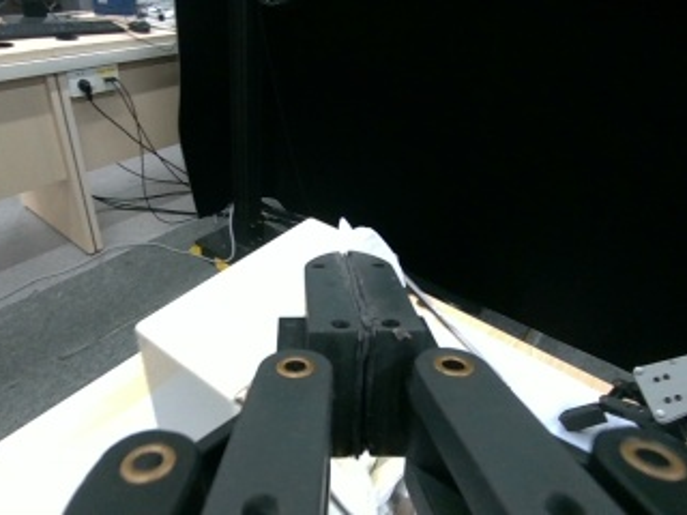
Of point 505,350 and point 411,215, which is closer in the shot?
point 505,350

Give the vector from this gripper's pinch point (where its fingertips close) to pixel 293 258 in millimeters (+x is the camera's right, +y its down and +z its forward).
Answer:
(-30, -7, 149)

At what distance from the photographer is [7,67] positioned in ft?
3.920

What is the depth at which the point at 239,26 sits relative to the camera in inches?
51.94

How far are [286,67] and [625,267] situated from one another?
3.390ft

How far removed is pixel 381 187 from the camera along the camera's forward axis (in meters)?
1.362

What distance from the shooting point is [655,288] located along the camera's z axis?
40.22 inches

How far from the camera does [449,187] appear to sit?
1217 millimetres

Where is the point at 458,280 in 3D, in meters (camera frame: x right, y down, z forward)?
(0.315, 0.062, 1.321)

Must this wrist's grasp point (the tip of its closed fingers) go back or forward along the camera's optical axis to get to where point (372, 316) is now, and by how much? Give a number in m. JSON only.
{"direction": "back", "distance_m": 0.026}

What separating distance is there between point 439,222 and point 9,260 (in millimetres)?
1513

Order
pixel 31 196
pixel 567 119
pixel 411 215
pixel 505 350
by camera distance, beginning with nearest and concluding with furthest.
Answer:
pixel 505 350 < pixel 567 119 < pixel 411 215 < pixel 31 196

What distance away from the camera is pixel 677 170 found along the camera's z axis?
91.7 cm

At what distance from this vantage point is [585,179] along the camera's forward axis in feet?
3.328

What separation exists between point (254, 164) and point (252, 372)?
4.875 ft

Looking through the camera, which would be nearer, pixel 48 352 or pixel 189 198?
pixel 48 352

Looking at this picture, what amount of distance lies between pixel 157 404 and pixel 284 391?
0.203 meters

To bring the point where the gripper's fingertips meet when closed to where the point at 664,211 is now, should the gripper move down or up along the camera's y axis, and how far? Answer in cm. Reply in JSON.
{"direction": "up", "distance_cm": 9.8}

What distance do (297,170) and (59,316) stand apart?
2.943 feet

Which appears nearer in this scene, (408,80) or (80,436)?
(80,436)

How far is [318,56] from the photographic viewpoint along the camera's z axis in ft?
4.270

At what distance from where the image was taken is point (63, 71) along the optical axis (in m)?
1.328

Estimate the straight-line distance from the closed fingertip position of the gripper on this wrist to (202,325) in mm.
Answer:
121

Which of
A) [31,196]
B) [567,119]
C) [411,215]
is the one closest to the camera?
[567,119]

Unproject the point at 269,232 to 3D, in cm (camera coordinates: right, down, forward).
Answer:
(-29.1, -9.6, 180.0)

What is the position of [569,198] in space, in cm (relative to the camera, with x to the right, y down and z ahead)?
(48.9, -12.8, 105.0)

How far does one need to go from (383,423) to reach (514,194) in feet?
3.680
